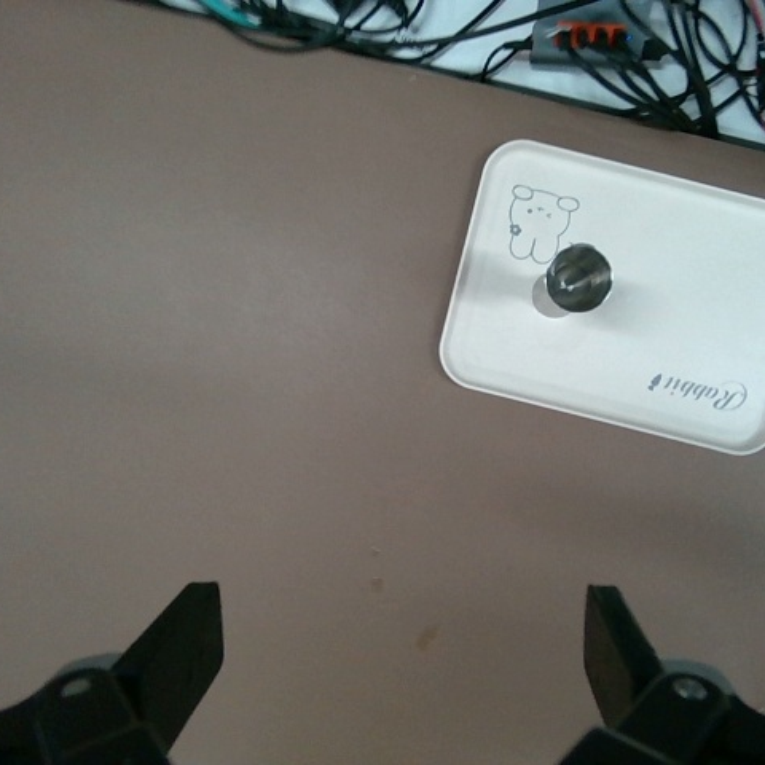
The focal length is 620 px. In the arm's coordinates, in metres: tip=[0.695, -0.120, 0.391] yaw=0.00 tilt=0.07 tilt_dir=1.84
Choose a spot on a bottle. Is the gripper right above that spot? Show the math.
Bottle: at (577, 276)
Where the gripper would land: (439, 448)
Offset right in the image ≈ 0.102 m
Offset up in the image ≈ 0.132 m
Image right, in the arm's axes = (cos(yaw), sin(yaw)) = (cos(0.00), sin(0.00)) = (1.000, 0.000)
Image up, in the arm's axes = (-sin(yaw), cos(yaw)) = (0.000, 1.000)
Move = offset right · image right + offset up · image up = 0.102 · (1.000, 0.000) + 0.132 · (0.000, 1.000) = (0.102, 0.132) m
New position = tip + move = (0.695, -0.120) + (0.102, 0.132) = (0.797, 0.012) m
Length of the move = √(0.102² + 0.132²) = 0.167 m
Lined up (within 0.02 m)? 0.167 ≥ 0.02, so no
